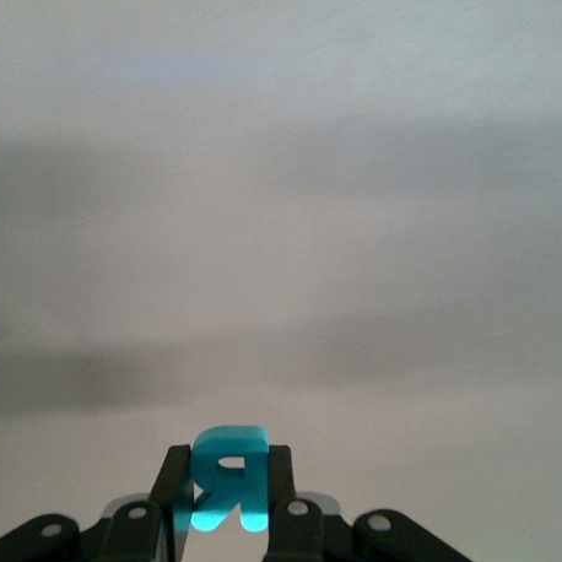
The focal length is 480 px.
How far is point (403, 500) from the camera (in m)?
0.306
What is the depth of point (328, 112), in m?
0.213
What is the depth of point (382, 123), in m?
0.218
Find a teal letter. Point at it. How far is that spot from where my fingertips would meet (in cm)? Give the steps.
Where the fingertips would meet: at (229, 468), depth ≈ 16.4 cm
Teal letter: at (228, 486), depth ≈ 14.5 cm
Forward = object depth - fingertip depth = 14.5 - 16.4 = -1.9 cm
Right of the fingertips ≈ 0.1 cm
Down from the fingertips ≈ -0.1 cm
Total distance = √(forward² + right² + down²) = √((-1.9)² + 0.1² + (-0.1)²) = 1.9 cm
